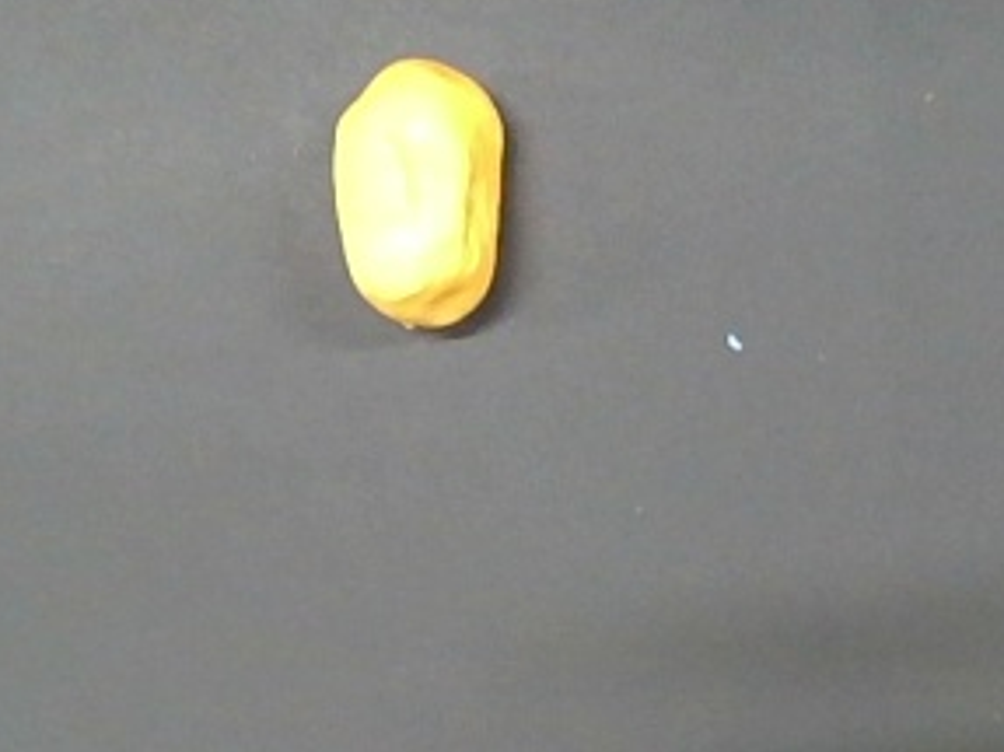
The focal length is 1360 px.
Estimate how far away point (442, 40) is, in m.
0.501
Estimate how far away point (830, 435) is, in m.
0.523
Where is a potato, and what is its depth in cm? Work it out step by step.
Position in the image: (418, 194)
Endpoints: (419, 57), (419, 327)
Apparent span = 327 − 57 = 270 px
True span ≈ 9.3 cm
Depth = focal length × true span ÷ apparent span = 1360 × 9.3 ÷ 270 = 46.8 cm
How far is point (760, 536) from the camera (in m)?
0.531
